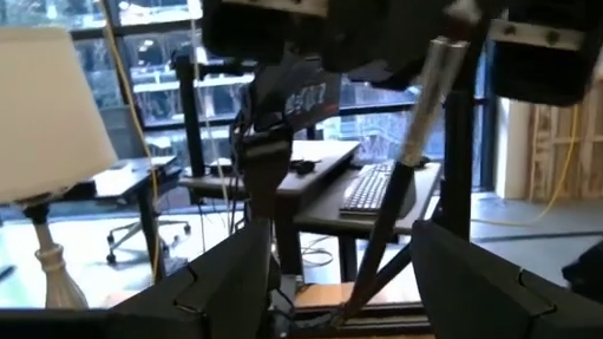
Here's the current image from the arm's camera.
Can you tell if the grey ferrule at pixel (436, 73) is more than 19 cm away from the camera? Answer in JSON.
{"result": false}
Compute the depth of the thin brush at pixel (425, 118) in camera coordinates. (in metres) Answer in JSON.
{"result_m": 0.121}
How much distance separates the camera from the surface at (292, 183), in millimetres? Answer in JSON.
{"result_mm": 1156}
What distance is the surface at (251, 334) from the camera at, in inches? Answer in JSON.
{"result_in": 3.4}
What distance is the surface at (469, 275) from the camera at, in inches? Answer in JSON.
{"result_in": 2.9}
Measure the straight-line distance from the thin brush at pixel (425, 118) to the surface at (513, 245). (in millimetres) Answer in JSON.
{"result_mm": 2966}
